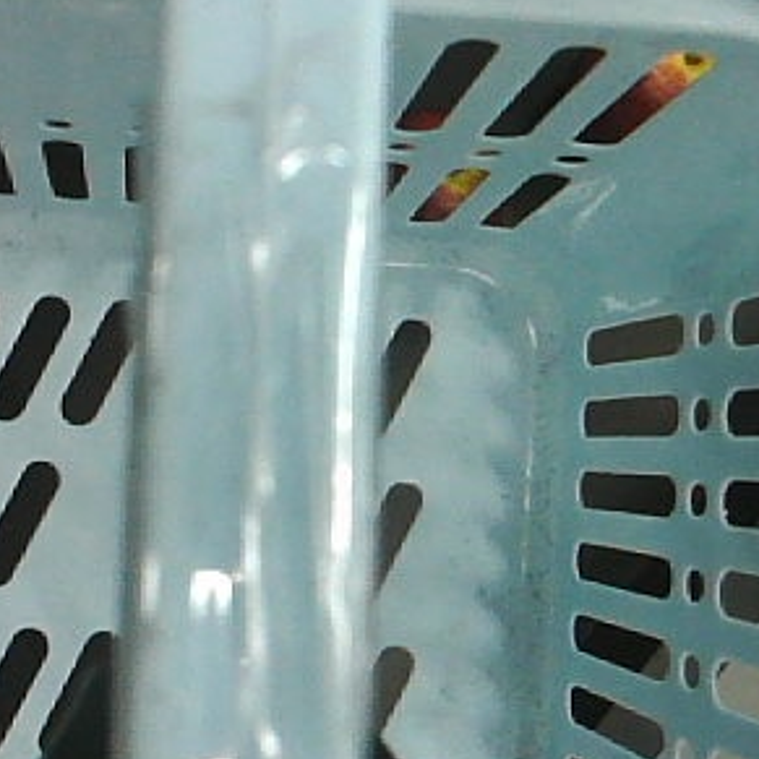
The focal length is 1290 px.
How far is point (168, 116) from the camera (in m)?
0.078
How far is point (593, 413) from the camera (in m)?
0.301
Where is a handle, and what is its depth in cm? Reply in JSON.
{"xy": [243, 702], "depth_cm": 7.4}
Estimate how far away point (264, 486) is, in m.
0.076
